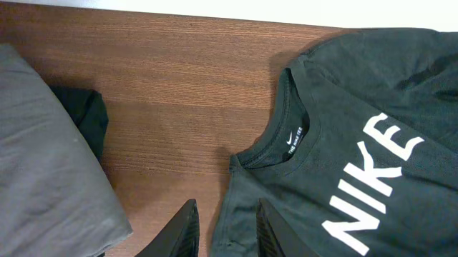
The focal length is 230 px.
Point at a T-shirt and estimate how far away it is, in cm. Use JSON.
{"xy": [351, 163], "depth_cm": 36.1}
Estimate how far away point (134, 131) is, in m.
0.350
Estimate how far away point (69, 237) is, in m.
0.247
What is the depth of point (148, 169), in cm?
34.5
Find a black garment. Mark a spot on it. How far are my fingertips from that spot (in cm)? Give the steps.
Where the fingertips would meet: pixel (227, 210), depth ≈ 9.5 cm
Black garment: pixel (81, 101), depth ≈ 30.6 cm
Forward = object depth - fingertip depth = 30.6 - 9.5 = 21.1 cm
Right of the fingertips ≈ -19.5 cm
Down from the fingertips ≈ -7.1 cm
Distance = √(forward² + right² + down²) = √(21.1² + (-19.5)² + (-7.1)²) = 29.6 cm
